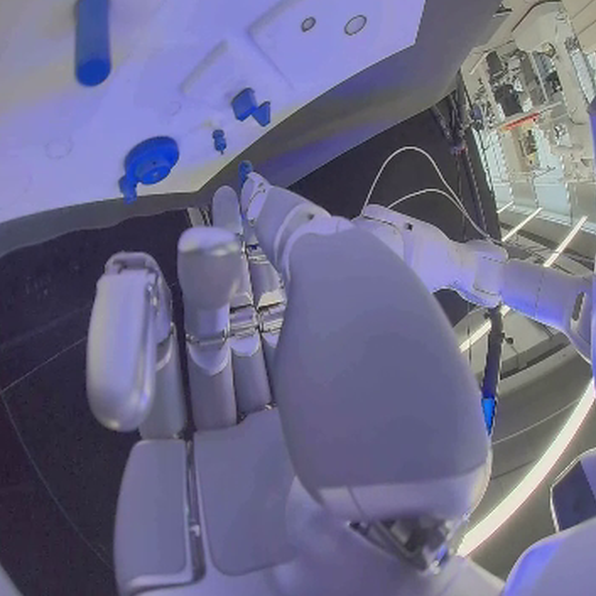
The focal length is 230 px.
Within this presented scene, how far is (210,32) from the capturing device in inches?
4.18

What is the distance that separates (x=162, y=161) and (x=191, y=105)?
0.061m

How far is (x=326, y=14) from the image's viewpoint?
123mm

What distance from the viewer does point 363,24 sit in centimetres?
14.5

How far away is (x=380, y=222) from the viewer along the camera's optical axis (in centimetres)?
31.6

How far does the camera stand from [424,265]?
32.2 cm

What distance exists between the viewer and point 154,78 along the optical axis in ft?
0.389

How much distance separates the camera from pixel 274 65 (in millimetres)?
165

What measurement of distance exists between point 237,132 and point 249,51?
0.446 ft

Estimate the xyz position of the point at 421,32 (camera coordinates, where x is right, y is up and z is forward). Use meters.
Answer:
(0.150, 0.257, 0.175)

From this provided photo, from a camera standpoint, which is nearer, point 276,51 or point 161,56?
point 161,56

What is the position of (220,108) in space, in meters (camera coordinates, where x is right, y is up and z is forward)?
(-0.080, 0.148, 0.188)

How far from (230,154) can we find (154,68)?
0.702 feet

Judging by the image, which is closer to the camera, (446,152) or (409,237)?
(409,237)

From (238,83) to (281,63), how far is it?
0.043 meters

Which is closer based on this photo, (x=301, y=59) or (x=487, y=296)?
(x=301, y=59)

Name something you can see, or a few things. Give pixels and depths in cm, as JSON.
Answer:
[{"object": "blue gear", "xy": [149, 159], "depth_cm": 18.9}]

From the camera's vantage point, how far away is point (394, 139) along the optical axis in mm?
598
